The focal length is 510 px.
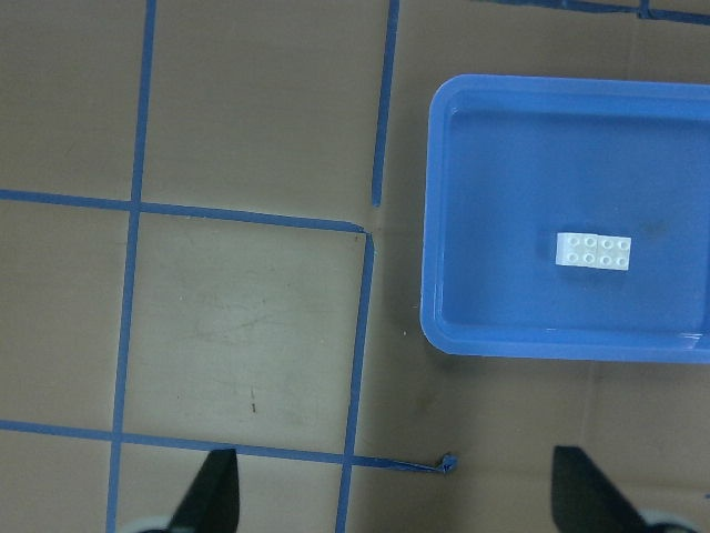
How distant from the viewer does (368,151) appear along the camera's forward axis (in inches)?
20.42

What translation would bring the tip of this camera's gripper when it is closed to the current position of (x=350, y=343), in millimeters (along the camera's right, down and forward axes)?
(-21, 20, 369)

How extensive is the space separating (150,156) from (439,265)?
31.3 cm

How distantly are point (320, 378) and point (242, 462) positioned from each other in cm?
12.1

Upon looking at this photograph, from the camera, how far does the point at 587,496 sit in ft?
0.40

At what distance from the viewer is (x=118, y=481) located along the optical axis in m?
0.54

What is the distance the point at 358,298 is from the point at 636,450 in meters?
0.33

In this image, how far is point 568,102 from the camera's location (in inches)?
19.77

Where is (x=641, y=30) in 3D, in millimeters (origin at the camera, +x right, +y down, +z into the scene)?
(283, -237, 510)

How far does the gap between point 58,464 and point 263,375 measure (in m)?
0.24

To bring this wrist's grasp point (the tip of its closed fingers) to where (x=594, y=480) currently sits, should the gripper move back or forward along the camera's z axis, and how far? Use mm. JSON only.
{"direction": "back", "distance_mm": 37}

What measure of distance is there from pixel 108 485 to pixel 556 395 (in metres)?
0.48

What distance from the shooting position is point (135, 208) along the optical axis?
523 millimetres

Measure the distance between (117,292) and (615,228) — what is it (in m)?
0.51

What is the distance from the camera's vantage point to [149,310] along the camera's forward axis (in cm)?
52.8

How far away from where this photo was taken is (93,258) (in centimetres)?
52.6

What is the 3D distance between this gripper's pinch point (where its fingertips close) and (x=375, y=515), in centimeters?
42.9

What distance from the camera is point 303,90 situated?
0.52 metres

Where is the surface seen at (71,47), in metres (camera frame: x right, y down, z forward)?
(-0.287, -0.222, 0.514)

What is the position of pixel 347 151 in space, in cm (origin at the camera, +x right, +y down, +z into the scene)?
(-1.0, -11.8, 51.9)

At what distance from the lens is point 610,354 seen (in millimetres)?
498

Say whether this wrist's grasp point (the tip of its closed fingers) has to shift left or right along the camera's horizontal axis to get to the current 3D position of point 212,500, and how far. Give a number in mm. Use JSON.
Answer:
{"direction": "left", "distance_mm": 46}
